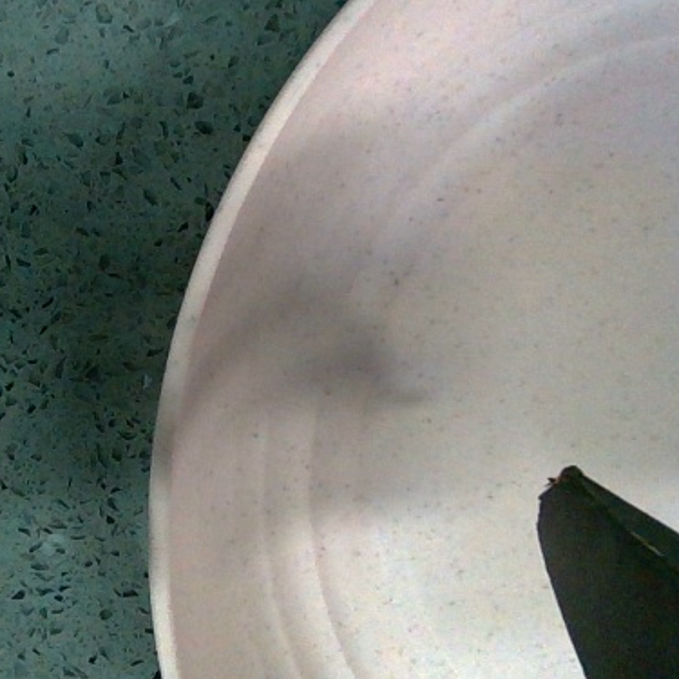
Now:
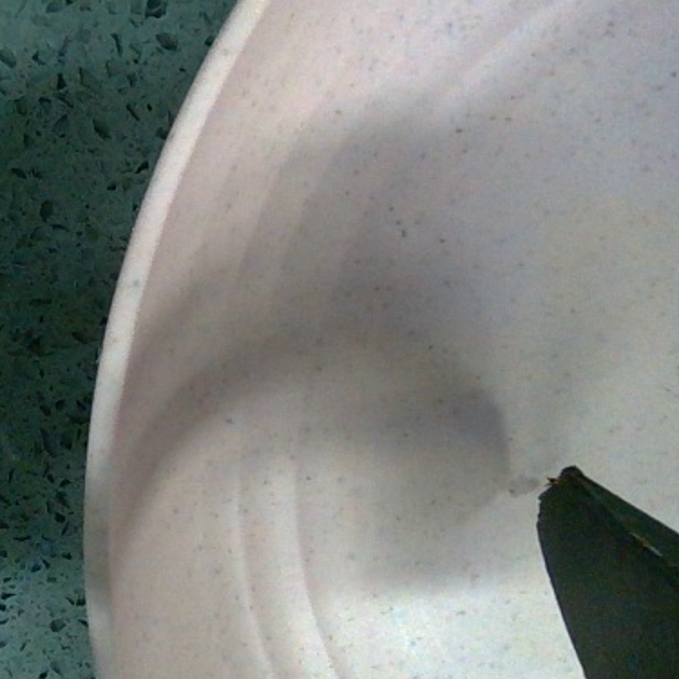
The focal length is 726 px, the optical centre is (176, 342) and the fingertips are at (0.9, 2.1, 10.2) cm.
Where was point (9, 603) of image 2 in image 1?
[66, 594]
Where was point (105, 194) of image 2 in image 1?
[153, 249]
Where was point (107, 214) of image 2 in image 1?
[154, 265]
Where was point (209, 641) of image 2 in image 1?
[238, 624]
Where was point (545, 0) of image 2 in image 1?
[506, 97]
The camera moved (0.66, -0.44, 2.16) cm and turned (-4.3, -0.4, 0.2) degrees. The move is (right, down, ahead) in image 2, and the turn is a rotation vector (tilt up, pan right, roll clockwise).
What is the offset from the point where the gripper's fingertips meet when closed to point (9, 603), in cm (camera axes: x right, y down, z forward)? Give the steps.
Match in image 1: (66, 594)
Lens distortion: small
Without the rotation = (66, 594) rotated by (4.3, 0.4, -0.2) degrees = (74, 535)
Disparity in y = 535 - 603 = -68 px
Pixels from centre = 535 - 342 = 193 px
Depth = (focal length * move down - pixels from centre * move ahead) / disparity = (726 * (-0.44) - 193 * 2.16) / (-68) = (-319.44 - 416.88) / (-68) = -736.32 / (-68) = 10.8 cm
Right of the camera = (x - centre x) * depth / focal length = (9 - 176) * 10.8 / 726 = -2.5 cm
Down from the camera = (y - centre y) * depth / focal length = (603 - 342) * 10.8 / 726 = 3.9 cm
Offset = (right, down, depth) - fingertips = (-2.5, 3.9, 10.8) - (0.9, 2.1, 10.2) = (-3.4, 1.8, 0.6) cm
Is that point where the fingertips would close? no
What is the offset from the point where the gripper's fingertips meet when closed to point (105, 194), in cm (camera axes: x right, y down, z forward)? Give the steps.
Match in image 1: (153, 249)
Lens distortion: small
Without the rotation = (153, 249) rotated by (4.3, 0.4, -0.2) degrees = (157, 193)
Disparity in x = 157 - 105 = 52 px
Pixels from centre = 157 - 176 = -19 px
Depth = (focal length * move right - pixels from centre * move ahead) / disparity = (726 * 0.66 - (-19) * 2.16) / 52 = (479.16 - (-41.04)) / 52 = 520.2 / 52 = 10.0 cm
Right of the camera = (x - centre x) * depth / focal length = (105 - 176) * 10.0 / 726 = -1.0 cm
Down from the camera = (y - centre y) * depth / focal length = (194 - 342) * 10.0 / 726 = -2.0 cm
Offset = (right, down, depth) - fingertips = (-1.0, -2.0, 10.0) - (0.9, 2.1, 10.2) = (-1.9, -4.1, -0.2) cm
Is that point where the fingertips would close? no
